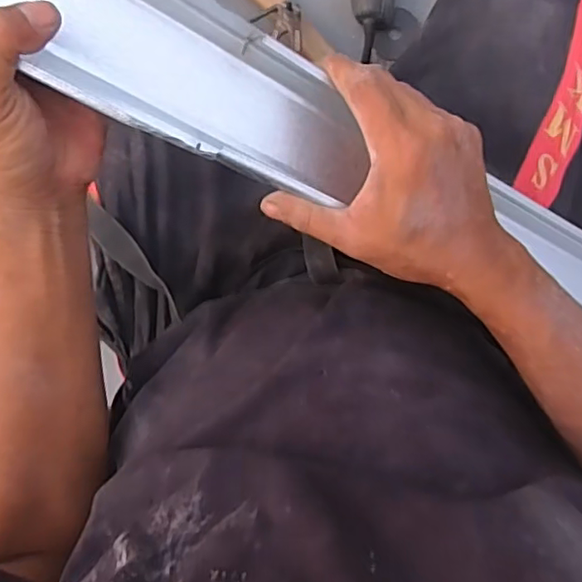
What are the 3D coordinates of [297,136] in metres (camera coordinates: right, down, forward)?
(0.005, -0.101, 0.366)

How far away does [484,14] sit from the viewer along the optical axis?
1.521 ft

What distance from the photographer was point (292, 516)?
0.246 meters

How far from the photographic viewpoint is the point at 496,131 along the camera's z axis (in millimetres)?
448

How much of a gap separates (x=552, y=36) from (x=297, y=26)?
308mm

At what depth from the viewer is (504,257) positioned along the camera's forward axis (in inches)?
13.43

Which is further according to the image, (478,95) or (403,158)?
(478,95)

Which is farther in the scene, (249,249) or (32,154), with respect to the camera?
(249,249)

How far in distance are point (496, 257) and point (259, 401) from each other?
0.159m

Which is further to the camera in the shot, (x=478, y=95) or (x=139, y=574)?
(x=478, y=95)

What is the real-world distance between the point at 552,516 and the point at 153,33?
0.308 m

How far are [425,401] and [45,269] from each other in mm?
223

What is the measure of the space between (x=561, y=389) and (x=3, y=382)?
0.317m

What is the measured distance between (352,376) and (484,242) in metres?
0.110

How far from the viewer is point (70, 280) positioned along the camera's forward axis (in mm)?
340

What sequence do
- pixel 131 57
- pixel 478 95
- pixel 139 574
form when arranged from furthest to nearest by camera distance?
pixel 478 95 > pixel 131 57 > pixel 139 574

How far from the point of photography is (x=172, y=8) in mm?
315

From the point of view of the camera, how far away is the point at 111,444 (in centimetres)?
40.2

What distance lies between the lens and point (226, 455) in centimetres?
28.2

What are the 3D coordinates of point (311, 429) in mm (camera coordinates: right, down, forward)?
(11, 71, 315)

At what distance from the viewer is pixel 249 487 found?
268 millimetres

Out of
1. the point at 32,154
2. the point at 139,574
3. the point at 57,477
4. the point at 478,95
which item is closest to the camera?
the point at 139,574

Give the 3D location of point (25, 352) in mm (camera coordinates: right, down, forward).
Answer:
(-147, 32, 333)
